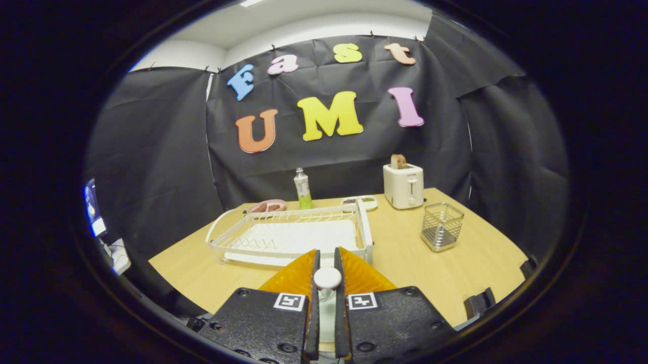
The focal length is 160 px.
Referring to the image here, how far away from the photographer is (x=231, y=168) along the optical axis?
37.78 inches

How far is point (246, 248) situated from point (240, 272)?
11.6 cm

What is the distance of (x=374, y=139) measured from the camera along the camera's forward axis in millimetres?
856

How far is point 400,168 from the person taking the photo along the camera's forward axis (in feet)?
2.042

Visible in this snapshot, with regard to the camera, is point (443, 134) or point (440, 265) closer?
point (440, 265)

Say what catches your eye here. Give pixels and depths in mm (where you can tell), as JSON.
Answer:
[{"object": "pink dish", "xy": [268, 206]}, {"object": "bottle", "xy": [303, 189], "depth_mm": 690}, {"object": "toaster", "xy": [403, 185], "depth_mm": 551}, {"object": "worktop", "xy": [405, 263], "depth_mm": 293}, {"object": "small tray", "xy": [360, 202]}]

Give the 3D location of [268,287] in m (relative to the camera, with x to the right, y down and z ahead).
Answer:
(-0.038, 0.073, 0.076)

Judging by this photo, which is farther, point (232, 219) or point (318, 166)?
point (318, 166)

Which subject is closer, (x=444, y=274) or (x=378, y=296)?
(x=378, y=296)

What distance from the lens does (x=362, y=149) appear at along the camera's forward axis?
880 mm

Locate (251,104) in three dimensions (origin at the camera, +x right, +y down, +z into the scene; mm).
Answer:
(-524, -631, 880)

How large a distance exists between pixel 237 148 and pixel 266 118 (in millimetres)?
301

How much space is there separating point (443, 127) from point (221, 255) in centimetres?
127.6

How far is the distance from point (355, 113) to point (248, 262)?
94.3 centimetres

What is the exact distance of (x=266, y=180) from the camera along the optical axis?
3.203 ft

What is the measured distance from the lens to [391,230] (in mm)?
462

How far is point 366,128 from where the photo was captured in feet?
2.810

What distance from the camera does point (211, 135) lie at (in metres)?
0.912
